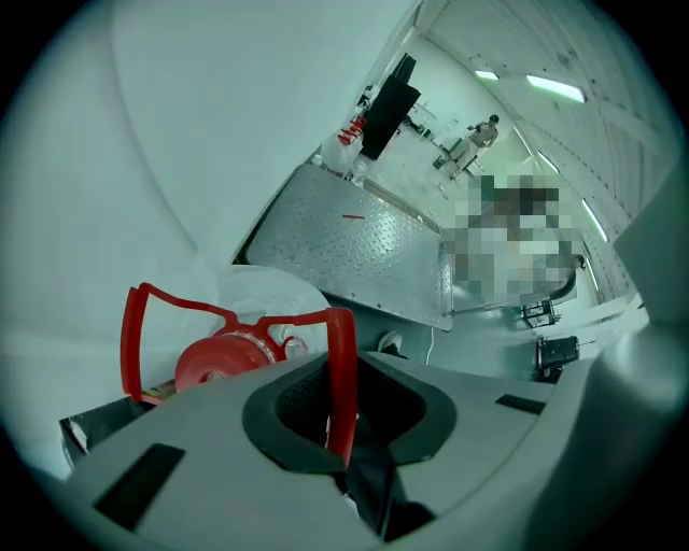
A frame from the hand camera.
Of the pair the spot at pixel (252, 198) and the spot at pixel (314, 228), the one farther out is the spot at pixel (314, 228).
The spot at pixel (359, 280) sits 662 millimeters from the camera.
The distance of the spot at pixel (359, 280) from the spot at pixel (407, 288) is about 261 millimeters.
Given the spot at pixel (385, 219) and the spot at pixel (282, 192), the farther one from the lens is the spot at pixel (385, 219).
